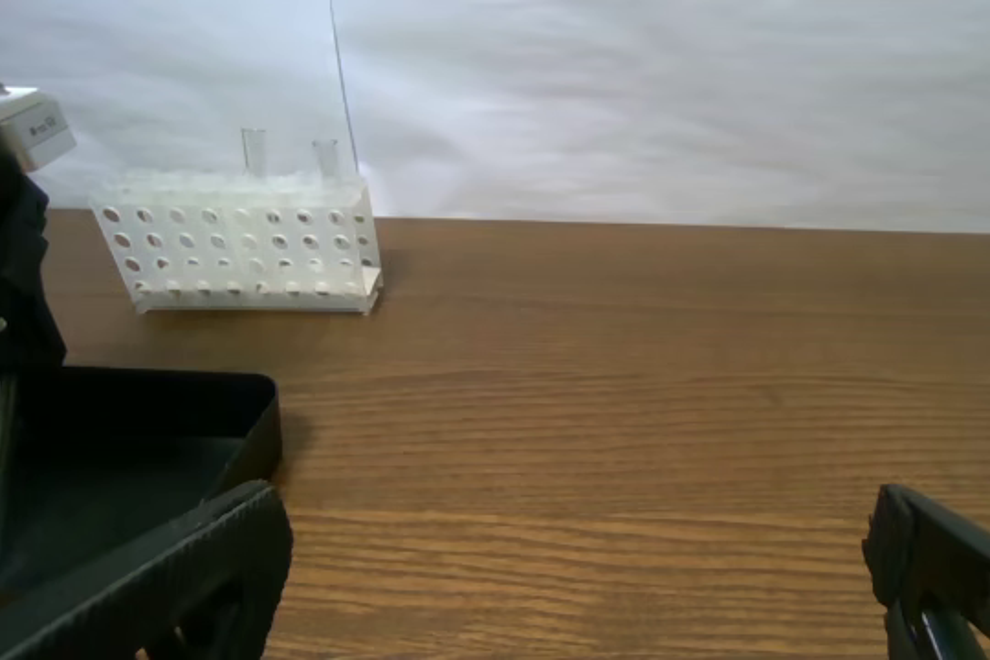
What forward advance puts the fingertips level with the rack at <241, 248> (cm)? Answer in a sentence.
Answer: Along where the gripper points, the separation between its tips and the rack at <241, 248> is 31.3 cm.
Please report the left/right offset of the rack at <241, 248> from the gripper. Give it in cm. Answer in a sentence.
Answer: The TCP must translate sideways to align with the rack at <241, 248>, by 26.8 cm left.
